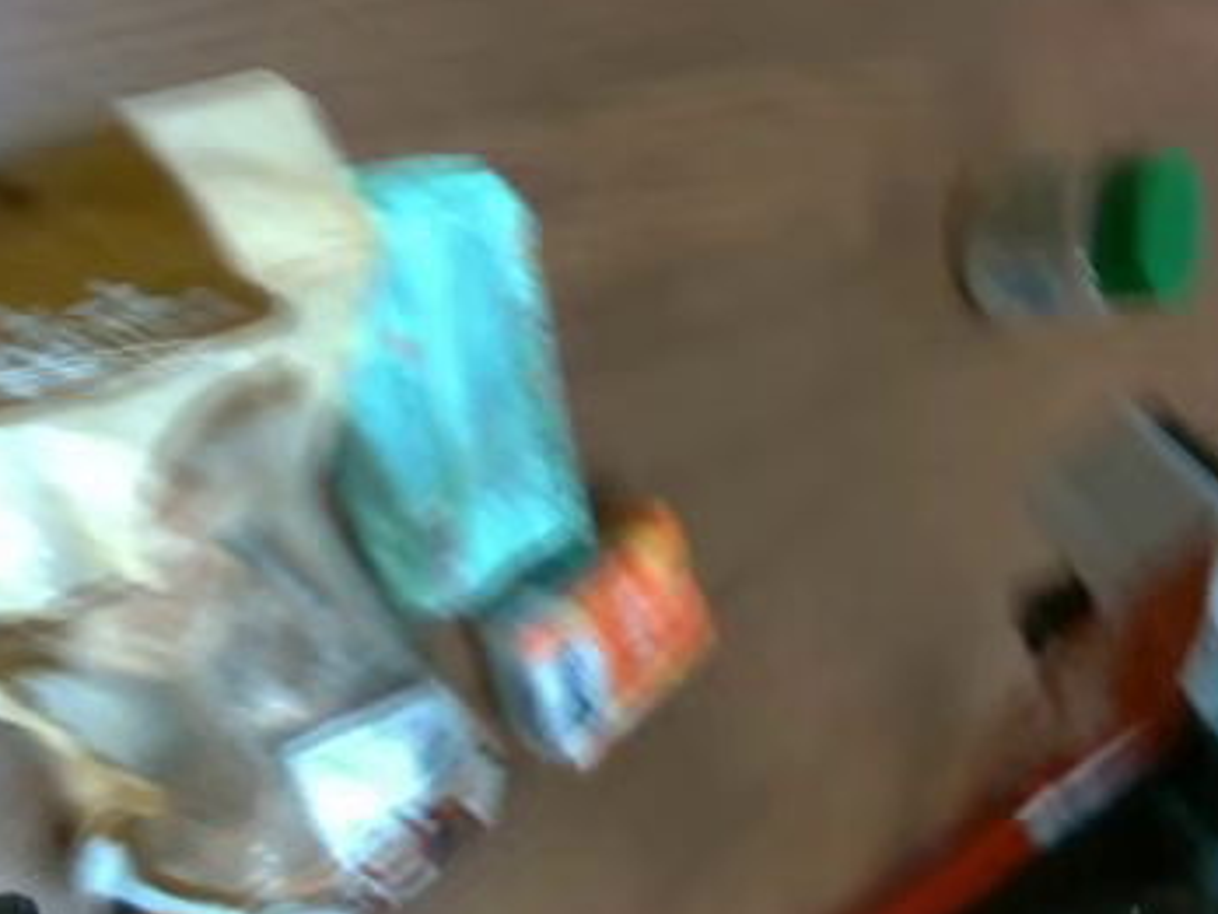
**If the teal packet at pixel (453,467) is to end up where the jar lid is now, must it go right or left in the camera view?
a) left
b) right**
b

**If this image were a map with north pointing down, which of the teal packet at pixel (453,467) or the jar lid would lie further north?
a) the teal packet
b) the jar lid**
a

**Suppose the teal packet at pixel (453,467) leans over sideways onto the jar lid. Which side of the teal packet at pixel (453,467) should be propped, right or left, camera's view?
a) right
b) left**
a

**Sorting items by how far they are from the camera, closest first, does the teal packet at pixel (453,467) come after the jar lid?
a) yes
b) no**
b

